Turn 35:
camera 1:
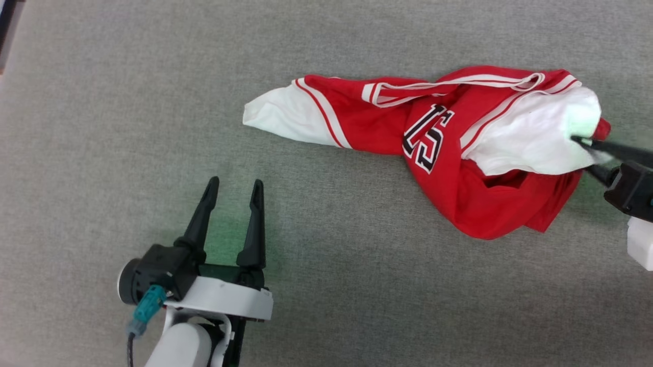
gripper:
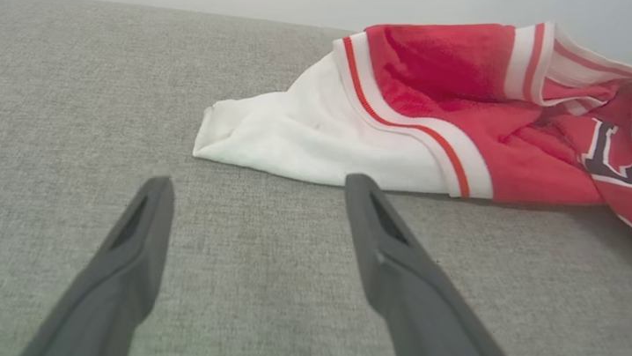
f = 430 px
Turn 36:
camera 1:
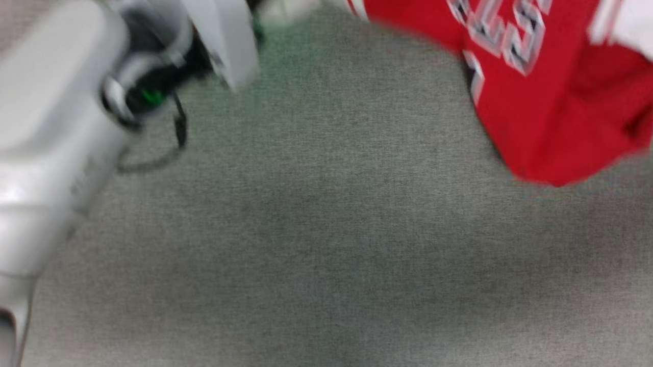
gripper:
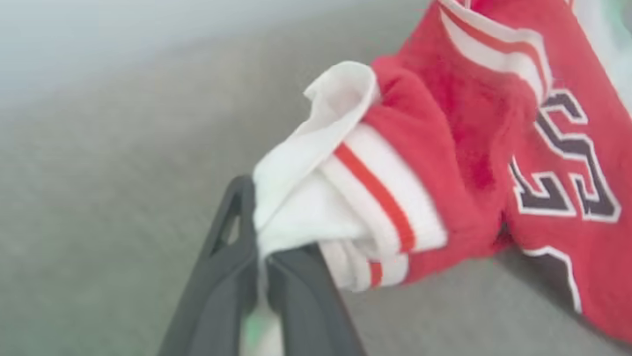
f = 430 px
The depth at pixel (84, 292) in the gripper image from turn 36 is 6.1 inches.
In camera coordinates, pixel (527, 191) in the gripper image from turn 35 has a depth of 7.9 inches.
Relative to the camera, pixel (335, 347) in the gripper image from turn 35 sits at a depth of 5.9 inches.
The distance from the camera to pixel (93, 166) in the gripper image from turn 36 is 7.1 inches.
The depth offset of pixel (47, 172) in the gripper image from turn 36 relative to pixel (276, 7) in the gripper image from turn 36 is -8.6 inches.
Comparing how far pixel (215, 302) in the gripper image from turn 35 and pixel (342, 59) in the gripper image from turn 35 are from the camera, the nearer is pixel (215, 302) in the gripper image from turn 35.
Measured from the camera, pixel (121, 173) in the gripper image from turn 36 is 7.3 inches away.
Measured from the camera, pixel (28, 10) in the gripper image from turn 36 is 8.7 inches away.
